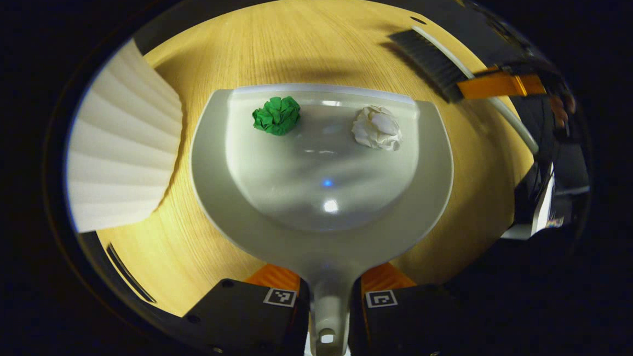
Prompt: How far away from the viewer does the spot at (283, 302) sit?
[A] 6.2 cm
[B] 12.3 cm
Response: A

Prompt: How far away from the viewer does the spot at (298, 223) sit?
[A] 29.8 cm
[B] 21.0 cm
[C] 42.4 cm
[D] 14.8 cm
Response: D

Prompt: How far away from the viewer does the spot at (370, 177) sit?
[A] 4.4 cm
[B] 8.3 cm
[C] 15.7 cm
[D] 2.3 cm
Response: C

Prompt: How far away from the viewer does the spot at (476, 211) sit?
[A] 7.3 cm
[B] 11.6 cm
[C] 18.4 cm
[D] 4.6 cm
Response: C

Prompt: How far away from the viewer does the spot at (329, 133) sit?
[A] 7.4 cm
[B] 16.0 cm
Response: B

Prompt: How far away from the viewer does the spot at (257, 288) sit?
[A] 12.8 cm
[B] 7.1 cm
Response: B

